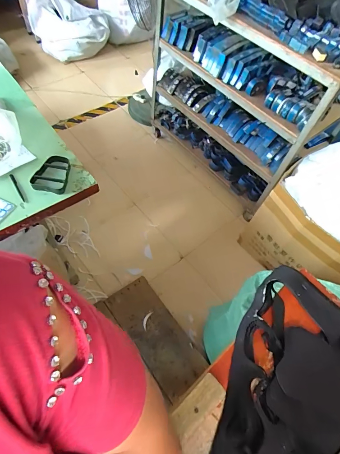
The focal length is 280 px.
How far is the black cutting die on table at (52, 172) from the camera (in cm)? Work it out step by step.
Endpoints: (30, 179), (68, 179)
Physical size ≈ 13.5 cm
Size in pixels = 68 − 30 = 38 px
Depth = focal length × physical size ÷ size in pixels = 280 × 13.5 ÷ 38 = 99.5 cm
